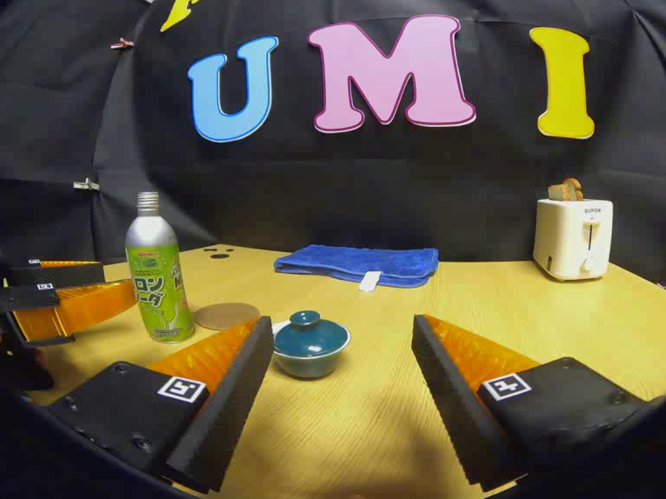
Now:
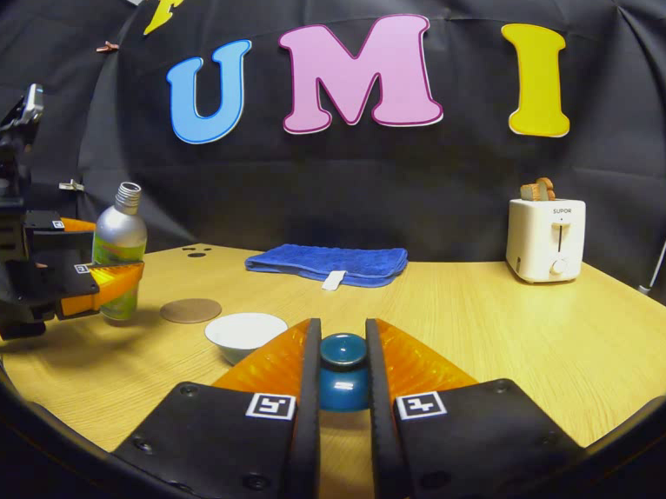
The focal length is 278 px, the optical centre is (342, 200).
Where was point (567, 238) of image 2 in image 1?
[596, 237]
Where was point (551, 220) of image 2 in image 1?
[582, 219]
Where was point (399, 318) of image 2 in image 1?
[444, 316]
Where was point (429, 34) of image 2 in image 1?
[459, 35]
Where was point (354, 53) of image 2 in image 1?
[386, 52]
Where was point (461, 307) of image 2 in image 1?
[500, 304]
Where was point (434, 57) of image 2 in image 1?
[465, 58]
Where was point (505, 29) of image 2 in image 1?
[533, 32]
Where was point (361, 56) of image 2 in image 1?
[393, 55]
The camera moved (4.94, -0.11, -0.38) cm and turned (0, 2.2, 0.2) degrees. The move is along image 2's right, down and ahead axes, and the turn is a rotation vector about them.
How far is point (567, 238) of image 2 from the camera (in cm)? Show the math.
Match in image 1: (596, 237)
Lens distortion: too large to triangulate
Depth by eye ≈ 33.1 cm
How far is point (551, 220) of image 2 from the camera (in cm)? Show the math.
Match in image 1: (582, 219)
Lens distortion: too large to triangulate
Depth by eye ≈ 34.6 cm
